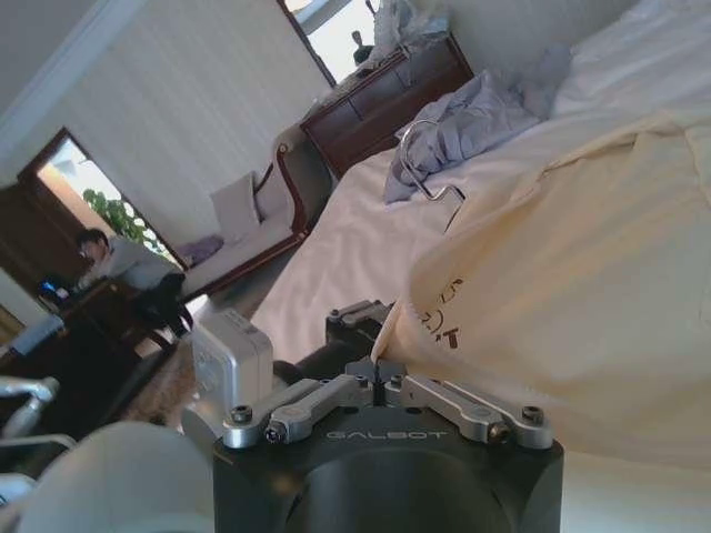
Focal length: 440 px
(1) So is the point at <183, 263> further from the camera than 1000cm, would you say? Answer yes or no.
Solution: No.
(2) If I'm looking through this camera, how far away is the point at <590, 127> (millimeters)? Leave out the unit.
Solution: 721
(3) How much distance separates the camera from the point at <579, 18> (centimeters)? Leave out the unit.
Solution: 273.7
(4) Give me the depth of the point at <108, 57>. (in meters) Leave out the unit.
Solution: 3.425
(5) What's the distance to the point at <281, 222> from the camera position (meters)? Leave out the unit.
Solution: 3.232
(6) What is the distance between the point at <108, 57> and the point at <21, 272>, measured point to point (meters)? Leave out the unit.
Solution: 2.109
